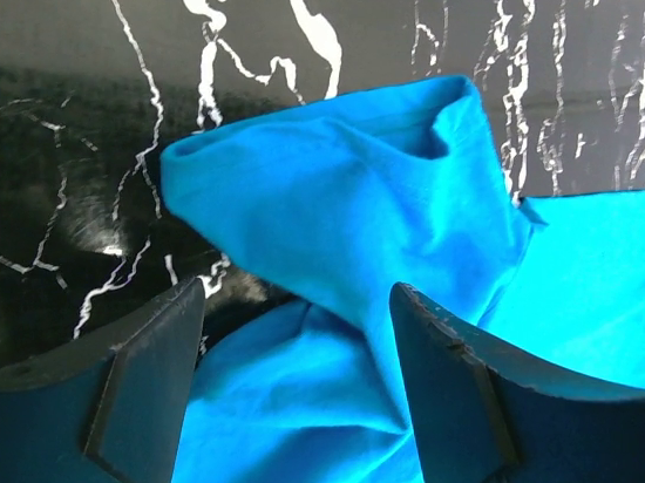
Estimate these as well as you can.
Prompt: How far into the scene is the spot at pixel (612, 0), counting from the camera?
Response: 30.2 cm, roughly.

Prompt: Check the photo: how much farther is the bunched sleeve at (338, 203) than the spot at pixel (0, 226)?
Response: 4.3 cm, approximately.

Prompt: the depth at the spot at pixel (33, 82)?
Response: About 11.9 cm.

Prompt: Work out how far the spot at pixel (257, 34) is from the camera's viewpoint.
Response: It's about 15.6 cm away.

